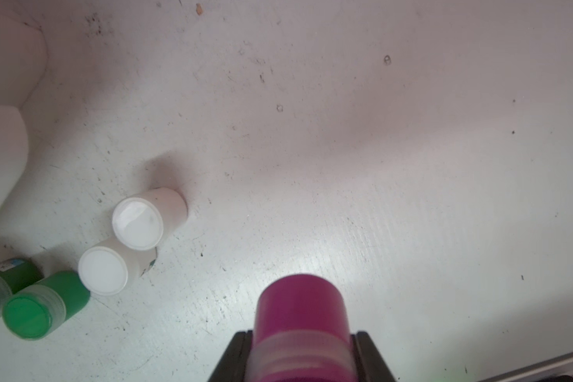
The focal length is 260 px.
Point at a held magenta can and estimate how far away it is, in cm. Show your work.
Position in the image: (300, 309)
Opposite edges: (250, 353), (352, 353)
Span in pixels = 352 - 250 = 102 px
Real span ≈ 3.0 cm
Distance from the camera = focal length * real span / span in pixels = 260 * 3.0 / 102 = 7.6 cm
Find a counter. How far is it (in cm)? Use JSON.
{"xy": [430, 168], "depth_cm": 18.8}
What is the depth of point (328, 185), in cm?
19.0
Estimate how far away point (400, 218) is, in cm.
19.5
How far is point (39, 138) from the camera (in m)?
0.184
